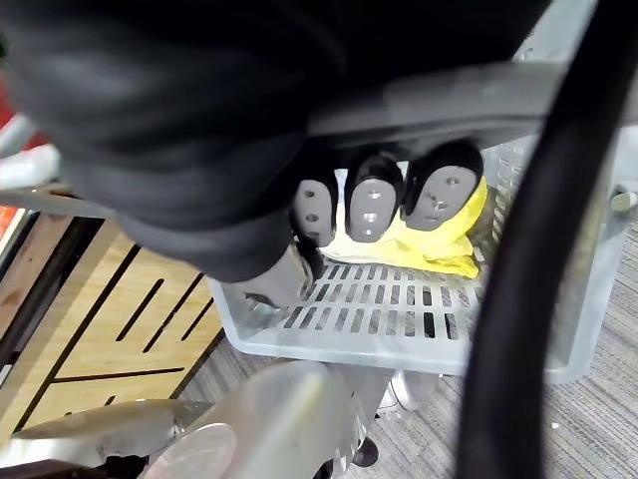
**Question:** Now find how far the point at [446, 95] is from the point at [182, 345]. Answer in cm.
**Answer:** 107.2

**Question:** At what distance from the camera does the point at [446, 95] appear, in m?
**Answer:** 0.064

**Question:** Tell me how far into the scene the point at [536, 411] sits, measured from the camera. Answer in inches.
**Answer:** 2.3

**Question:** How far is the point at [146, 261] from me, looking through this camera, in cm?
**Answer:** 75.6

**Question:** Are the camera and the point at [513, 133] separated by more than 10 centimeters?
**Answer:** nope

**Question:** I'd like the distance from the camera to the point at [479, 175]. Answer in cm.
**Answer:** 8.3

